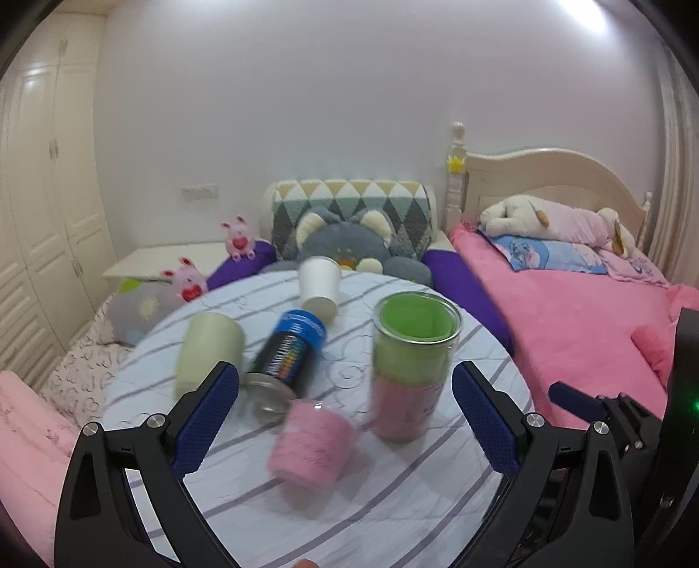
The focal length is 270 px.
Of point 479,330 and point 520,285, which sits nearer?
point 479,330

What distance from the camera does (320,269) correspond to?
0.41 m

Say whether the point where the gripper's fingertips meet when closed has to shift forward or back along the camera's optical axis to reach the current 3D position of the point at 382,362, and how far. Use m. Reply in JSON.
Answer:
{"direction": "forward", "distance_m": 0.057}

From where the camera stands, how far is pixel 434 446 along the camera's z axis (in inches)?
8.42

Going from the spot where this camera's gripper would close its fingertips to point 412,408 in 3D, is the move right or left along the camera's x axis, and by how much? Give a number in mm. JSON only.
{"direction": "right", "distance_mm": 54}

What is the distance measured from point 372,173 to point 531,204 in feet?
2.41

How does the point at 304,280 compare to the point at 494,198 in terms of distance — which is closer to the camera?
the point at 304,280

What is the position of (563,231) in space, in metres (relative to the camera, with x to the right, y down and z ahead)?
(1.017, -0.261, 0.916)

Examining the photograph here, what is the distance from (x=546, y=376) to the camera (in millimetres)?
445

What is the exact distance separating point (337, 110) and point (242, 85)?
0.49 m

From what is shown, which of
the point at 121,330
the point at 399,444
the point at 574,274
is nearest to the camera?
the point at 399,444

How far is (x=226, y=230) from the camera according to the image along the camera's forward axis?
1350 millimetres

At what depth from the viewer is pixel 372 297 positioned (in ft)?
1.46

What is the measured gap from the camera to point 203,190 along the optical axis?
123.6 cm

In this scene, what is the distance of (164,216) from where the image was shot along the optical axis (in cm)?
132.2

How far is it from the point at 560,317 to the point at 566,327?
1.88 inches

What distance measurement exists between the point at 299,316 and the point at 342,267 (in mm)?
645

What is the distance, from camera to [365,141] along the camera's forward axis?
106.5cm

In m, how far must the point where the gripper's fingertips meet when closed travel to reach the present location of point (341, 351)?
0.21

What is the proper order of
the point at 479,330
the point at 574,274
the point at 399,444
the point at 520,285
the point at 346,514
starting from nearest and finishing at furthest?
1. the point at 346,514
2. the point at 399,444
3. the point at 479,330
4. the point at 520,285
5. the point at 574,274

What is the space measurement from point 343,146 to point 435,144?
41.5cm

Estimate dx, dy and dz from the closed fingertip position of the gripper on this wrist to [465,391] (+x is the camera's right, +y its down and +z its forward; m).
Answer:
(0.050, 0.007, -0.035)

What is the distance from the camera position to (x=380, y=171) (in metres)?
1.13

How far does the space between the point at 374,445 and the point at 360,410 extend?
45mm

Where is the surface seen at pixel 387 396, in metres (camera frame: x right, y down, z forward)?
(0.034, 0.086, 0.198)

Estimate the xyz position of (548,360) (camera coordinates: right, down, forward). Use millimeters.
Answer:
(480, 170, 479)

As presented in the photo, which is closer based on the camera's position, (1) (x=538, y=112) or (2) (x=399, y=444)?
(2) (x=399, y=444)
